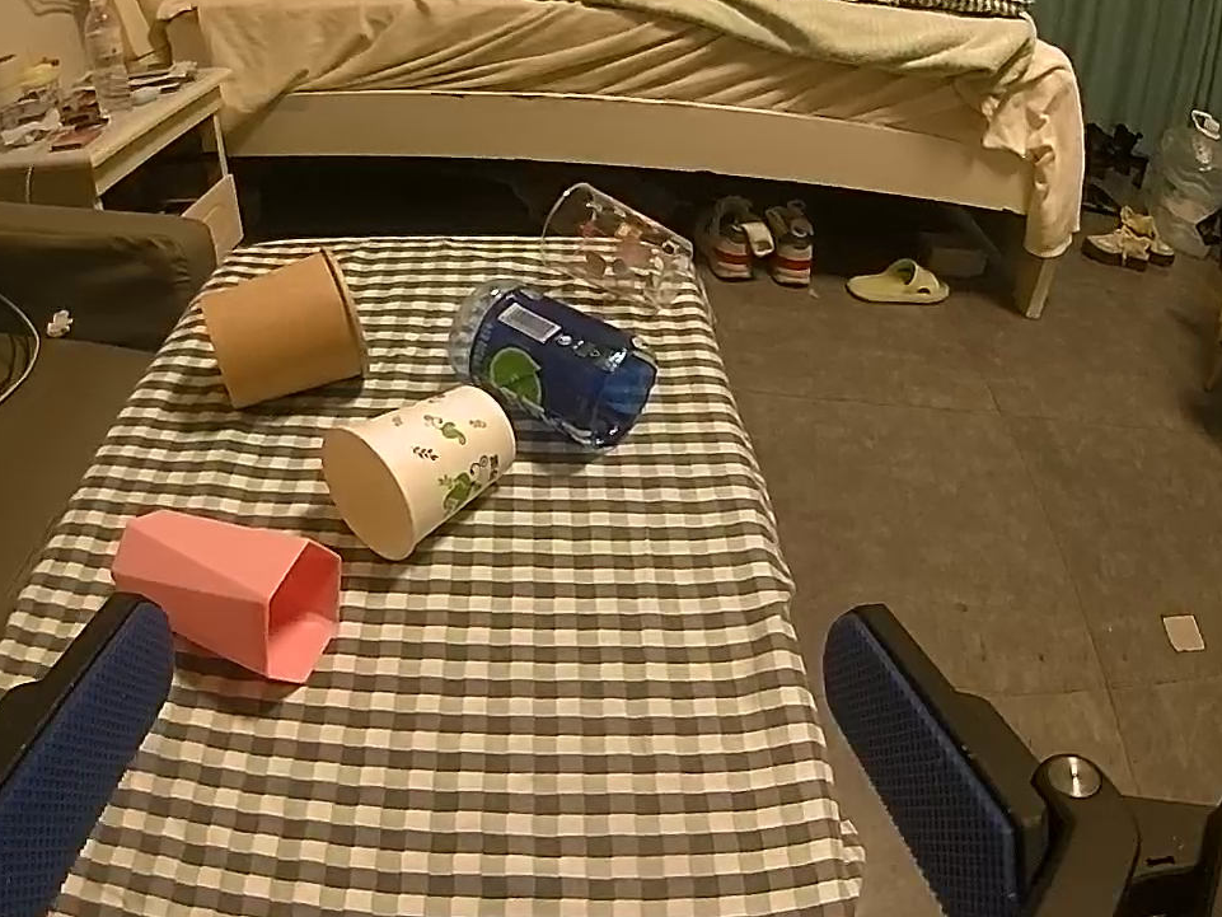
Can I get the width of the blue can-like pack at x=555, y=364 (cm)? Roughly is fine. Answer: About 7 cm across.
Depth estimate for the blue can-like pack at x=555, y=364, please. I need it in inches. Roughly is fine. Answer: That's 17 in.
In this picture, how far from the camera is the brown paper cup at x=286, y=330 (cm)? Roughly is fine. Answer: Approximately 45 cm.
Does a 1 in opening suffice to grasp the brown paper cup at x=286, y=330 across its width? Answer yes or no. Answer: No.
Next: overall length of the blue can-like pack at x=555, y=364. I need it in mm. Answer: I'd put the blue can-like pack at x=555, y=364 at 118 mm.
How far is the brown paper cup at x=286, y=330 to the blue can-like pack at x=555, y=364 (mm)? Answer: roughly 158 mm
